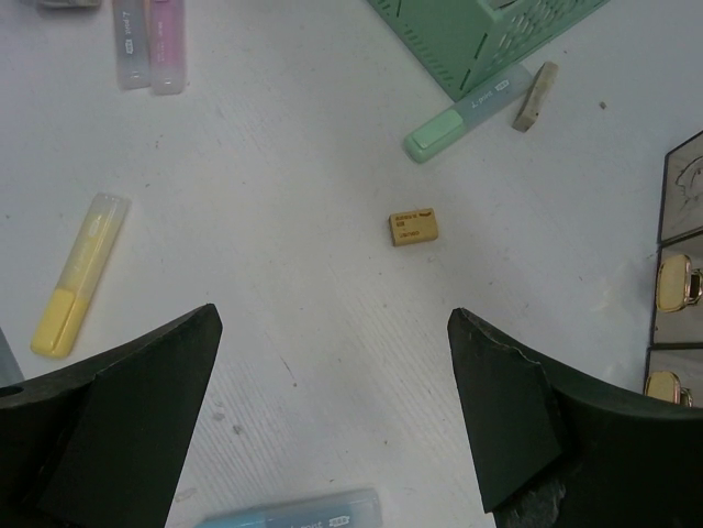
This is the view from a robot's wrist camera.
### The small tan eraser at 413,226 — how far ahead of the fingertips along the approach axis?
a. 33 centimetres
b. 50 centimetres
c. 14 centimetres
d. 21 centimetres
c

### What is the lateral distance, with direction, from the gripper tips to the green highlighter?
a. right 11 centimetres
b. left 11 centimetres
a

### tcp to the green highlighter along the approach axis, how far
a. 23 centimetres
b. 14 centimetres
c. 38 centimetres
a

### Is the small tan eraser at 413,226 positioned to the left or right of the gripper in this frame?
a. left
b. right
b

